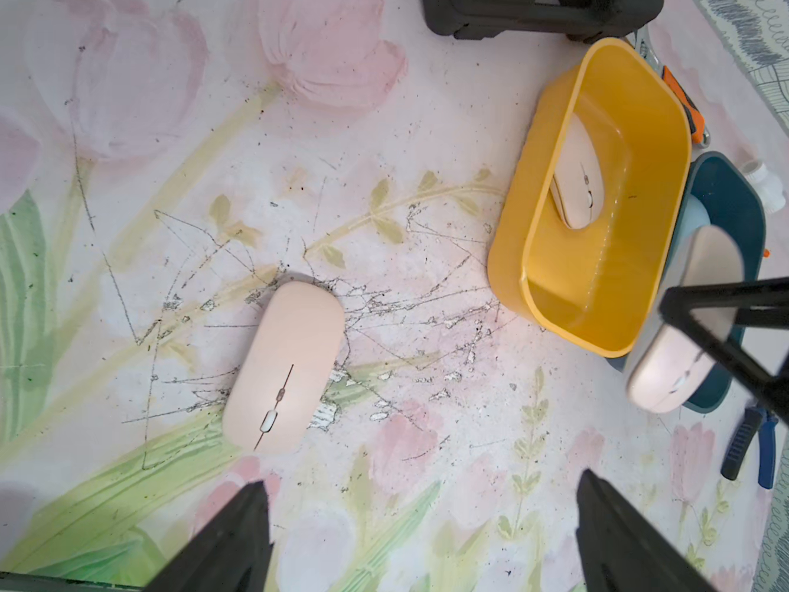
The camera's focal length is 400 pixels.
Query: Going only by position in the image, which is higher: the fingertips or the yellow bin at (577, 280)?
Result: the yellow bin at (577, 280)
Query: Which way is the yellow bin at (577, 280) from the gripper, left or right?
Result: right
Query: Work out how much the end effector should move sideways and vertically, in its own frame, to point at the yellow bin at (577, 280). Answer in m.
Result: right by 0.157 metres / down by 0.098 metres
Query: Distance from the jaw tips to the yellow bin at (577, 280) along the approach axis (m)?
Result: 0.305 metres
